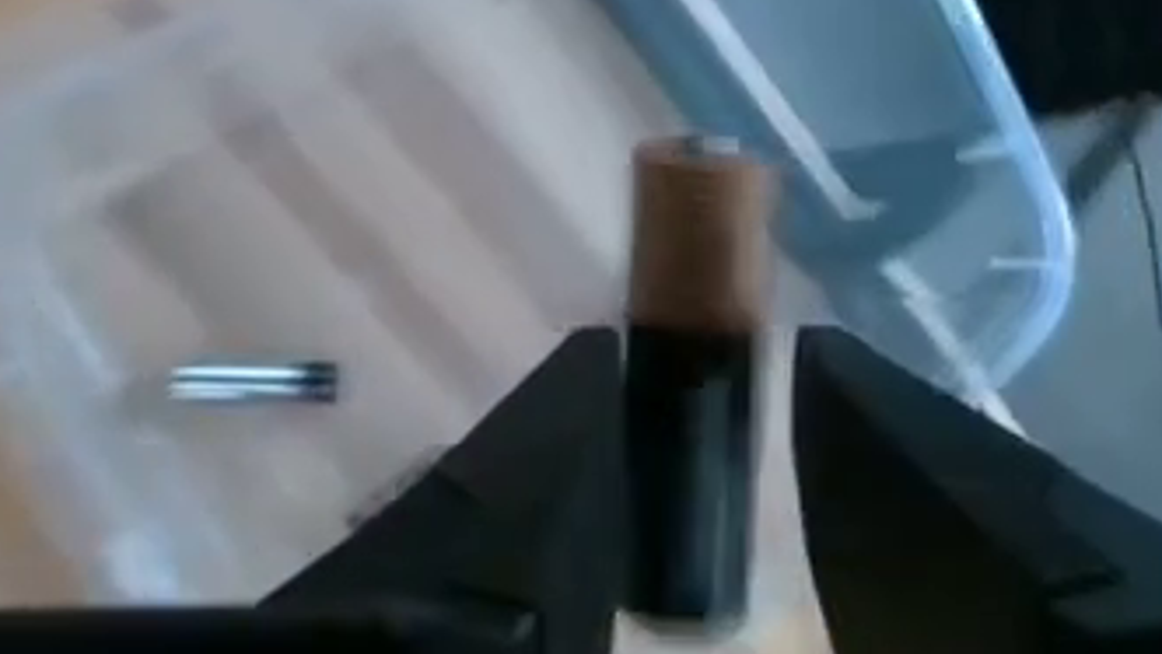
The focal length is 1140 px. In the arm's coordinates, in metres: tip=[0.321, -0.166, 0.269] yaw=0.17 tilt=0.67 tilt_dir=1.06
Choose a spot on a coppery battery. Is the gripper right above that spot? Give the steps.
Coppery battery: at (698, 313)
Spot straight below the gripper: (725, 373)
Offset right in the image ≈ -0.005 m
Offset up in the image ≈ 0.006 m
Image right, in the arm's axes = (cos(yaw), sin(yaw)) = (cos(0.17), sin(0.17)) = (0.986, 0.169)
Image up, in the arm's axes = (-sin(yaw), cos(yaw)) = (-0.169, 0.986)
Move = offset right × image right + offset up × image up = -0.005 × (0.986, 0.169) + 0.006 × (-0.169, 0.986) = (-0.006, 0.005) m
Target = tip + move = (0.321, -0.166) + (-0.006, 0.005) = (0.315, -0.161) m
Distance to move = √((-0.006)² + 0.005²) = 0.008 m
Lined up (within 0.02 m)? 0.008 < 0.02, so yes
